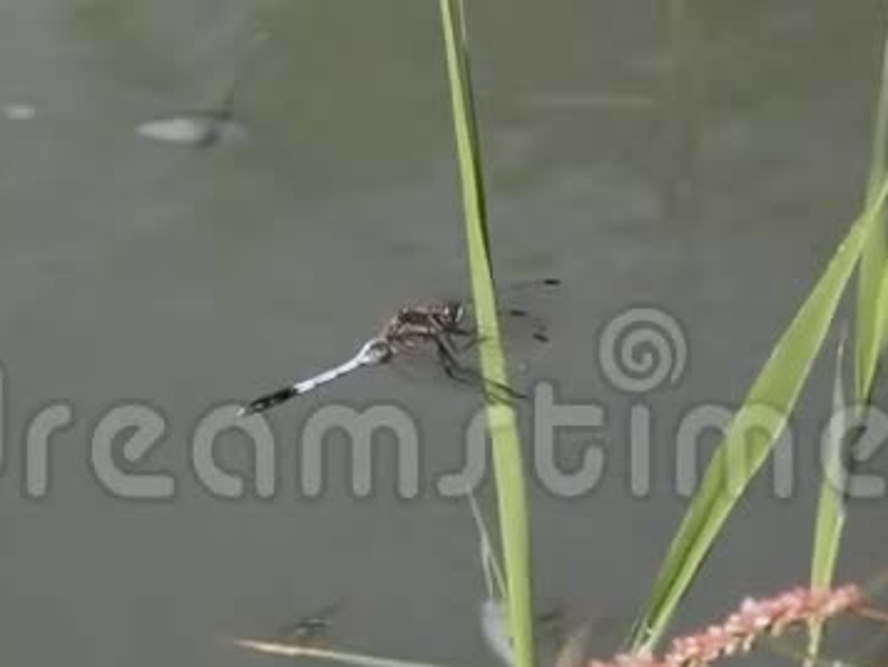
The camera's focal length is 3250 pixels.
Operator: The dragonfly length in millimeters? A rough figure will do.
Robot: 77 mm.
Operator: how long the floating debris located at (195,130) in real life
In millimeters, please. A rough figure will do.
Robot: It comes to about 27 mm.
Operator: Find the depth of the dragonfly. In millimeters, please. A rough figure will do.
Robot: The camera is 728 mm from the dragonfly.
